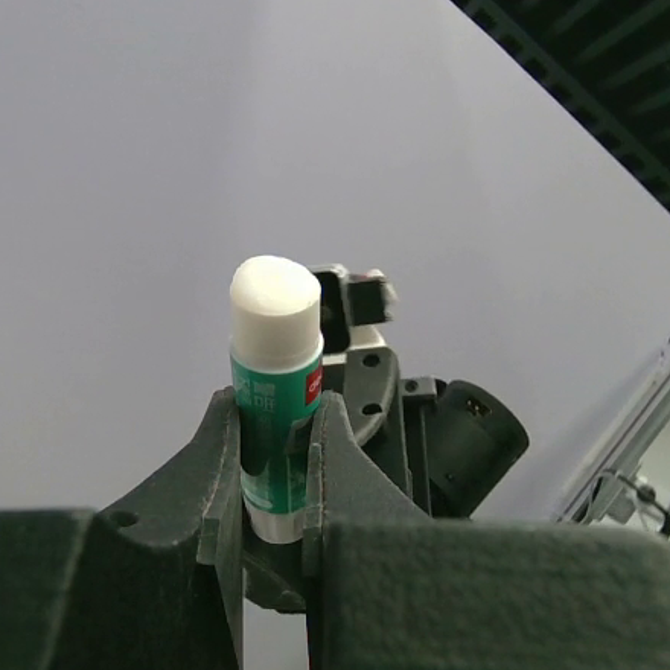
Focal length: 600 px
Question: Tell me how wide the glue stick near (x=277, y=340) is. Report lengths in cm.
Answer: 1.8 cm

